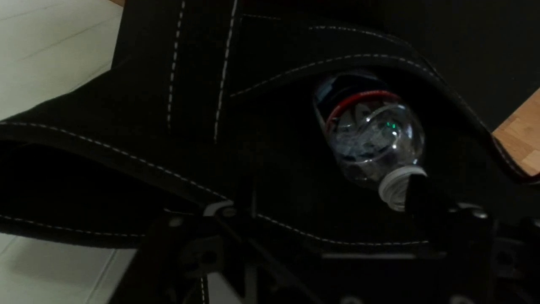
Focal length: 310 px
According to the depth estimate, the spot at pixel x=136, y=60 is twenty-eight centimetres from the camera.
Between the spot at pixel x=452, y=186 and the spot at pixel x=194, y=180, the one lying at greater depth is the spot at pixel x=452, y=186.
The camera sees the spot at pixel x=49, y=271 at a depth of twenty-eight centimetres.
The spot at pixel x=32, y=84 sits forty-five centimetres from the camera.
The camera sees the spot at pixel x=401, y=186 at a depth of seventeen centimetres.
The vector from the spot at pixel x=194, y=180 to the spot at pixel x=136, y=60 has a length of seventeen centimetres.
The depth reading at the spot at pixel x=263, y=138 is twenty centimetres.
